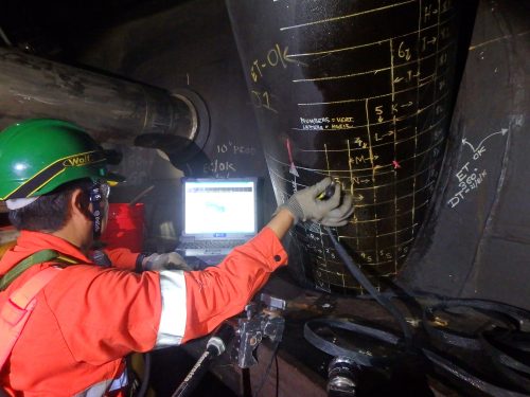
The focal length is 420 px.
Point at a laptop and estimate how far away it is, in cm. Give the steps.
Position in the image: (216, 217)
Endpoints: (189, 264), (242, 178)
Span in the image = √((242 - 189)² + (264 - 178)²) = 101 px
Physical span ≈ 43.9 cm
Depth = focal length × physical span / span in the image = 420 × 43.9 / 101 = 182.6 cm
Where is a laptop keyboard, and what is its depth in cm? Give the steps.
Position in the image: (212, 244)
Endpoints: (180, 247), (245, 241)
Span in the image = √((245 - 180)² + (247 - 241)²) = 65 px
Physical span ≈ 27.7 cm
Depth = focal length × physical span / span in the image = 420 × 27.7 / 65 = 179.0 cm
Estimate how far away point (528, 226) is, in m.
1.012
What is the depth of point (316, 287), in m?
1.293
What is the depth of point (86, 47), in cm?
248.1
